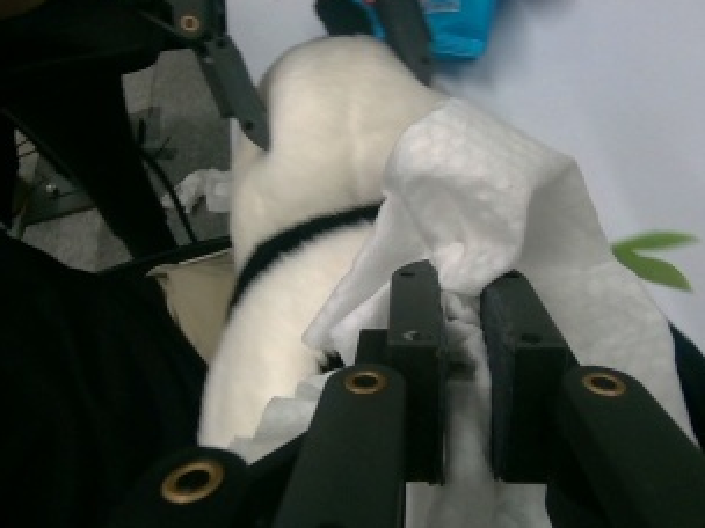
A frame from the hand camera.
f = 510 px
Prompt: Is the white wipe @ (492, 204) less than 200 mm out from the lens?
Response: yes

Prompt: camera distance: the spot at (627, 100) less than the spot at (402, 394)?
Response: no

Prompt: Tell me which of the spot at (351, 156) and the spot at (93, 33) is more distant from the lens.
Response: the spot at (93, 33)

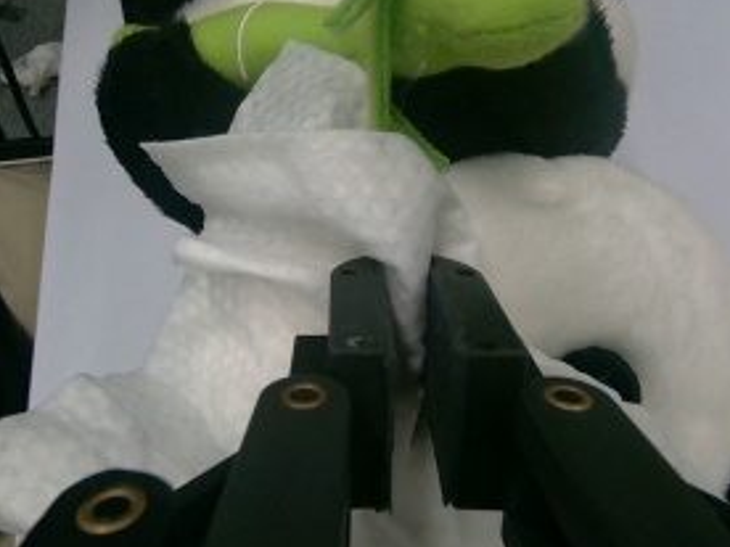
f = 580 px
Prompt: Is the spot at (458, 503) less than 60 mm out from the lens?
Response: no

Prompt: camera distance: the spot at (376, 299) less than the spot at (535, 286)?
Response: yes

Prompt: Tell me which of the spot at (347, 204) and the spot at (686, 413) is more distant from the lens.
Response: the spot at (686, 413)

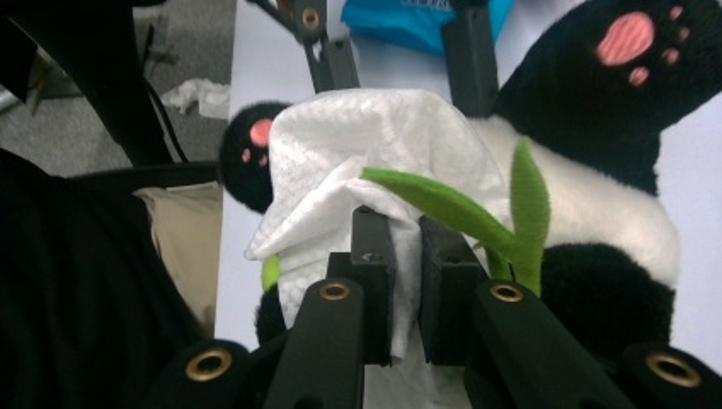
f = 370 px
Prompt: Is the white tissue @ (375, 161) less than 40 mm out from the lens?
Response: no

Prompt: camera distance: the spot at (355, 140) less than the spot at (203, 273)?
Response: yes

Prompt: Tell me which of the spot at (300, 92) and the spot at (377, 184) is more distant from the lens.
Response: the spot at (300, 92)

